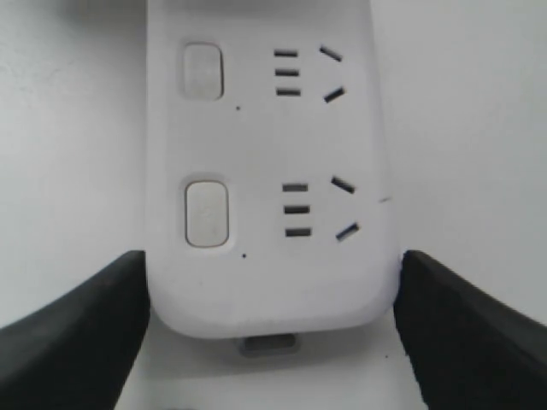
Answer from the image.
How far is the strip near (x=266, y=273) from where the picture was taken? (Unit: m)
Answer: Around 0.109m.
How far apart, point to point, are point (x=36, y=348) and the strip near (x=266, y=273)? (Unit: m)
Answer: Around 0.054m.
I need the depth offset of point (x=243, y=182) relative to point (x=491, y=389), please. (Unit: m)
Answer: Around 0.054m.
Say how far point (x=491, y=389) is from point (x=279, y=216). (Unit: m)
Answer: Around 0.064m.
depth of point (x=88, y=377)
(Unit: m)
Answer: Around 0.063m.
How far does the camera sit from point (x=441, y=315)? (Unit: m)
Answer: Around 0.082m.
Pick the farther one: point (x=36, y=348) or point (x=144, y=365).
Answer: Point (x=144, y=365).
